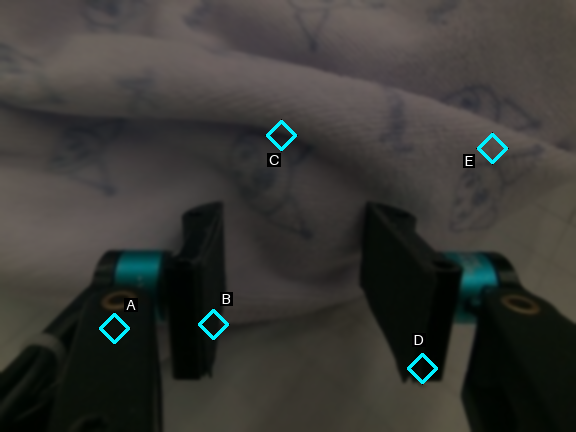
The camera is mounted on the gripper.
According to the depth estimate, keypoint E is 9.8 centimeters from the camera.
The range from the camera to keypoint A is 6.1 centimeters.
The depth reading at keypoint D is 7.5 centimeters.
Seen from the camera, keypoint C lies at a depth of 9.5 centimeters.
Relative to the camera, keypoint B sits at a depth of 8.0 centimeters.
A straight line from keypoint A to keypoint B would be 2.3 centimeters long.
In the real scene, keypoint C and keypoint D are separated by 5.8 centimeters, point to point.
